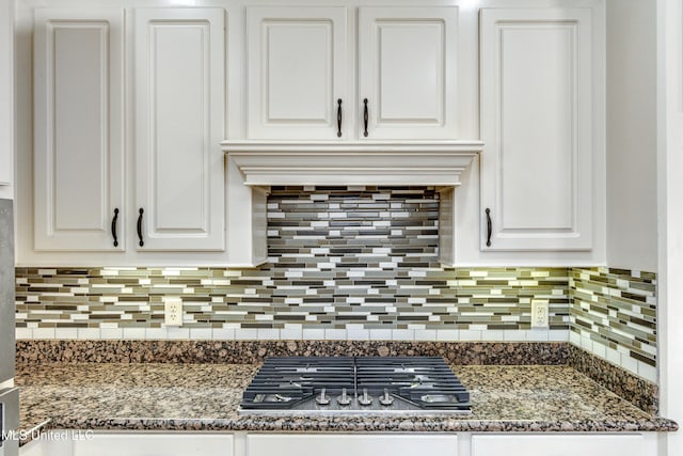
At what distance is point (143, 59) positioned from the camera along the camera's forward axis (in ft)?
5.72

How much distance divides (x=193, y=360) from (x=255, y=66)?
3.98 ft

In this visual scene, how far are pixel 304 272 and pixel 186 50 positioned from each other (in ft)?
3.20

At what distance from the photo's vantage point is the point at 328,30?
1.74 metres

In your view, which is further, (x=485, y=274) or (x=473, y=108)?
(x=485, y=274)

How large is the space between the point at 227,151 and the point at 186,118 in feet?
0.75

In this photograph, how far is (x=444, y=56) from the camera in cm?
174

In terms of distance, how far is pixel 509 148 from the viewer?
5.72 feet

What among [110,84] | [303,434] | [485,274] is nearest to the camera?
[303,434]

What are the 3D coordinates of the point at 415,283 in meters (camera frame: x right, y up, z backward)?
(0.32, -0.24, -2.08)

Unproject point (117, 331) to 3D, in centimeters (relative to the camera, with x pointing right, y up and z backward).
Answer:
(-95, -44, -208)

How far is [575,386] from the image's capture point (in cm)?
179

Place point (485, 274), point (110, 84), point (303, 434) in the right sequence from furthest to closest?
1. point (485, 274)
2. point (110, 84)
3. point (303, 434)

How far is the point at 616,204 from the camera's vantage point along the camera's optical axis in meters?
1.69

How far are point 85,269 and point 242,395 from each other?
0.97m

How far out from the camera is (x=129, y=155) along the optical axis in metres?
1.76

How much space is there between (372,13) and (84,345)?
1761 millimetres

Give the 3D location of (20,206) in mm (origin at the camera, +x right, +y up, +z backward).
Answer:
(-1147, 76, -1749)

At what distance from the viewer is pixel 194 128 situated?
1745 mm

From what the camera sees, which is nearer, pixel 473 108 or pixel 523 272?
pixel 473 108

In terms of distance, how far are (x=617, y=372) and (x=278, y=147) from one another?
1402mm

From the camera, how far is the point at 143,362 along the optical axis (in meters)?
2.06

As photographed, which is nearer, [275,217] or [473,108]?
[473,108]
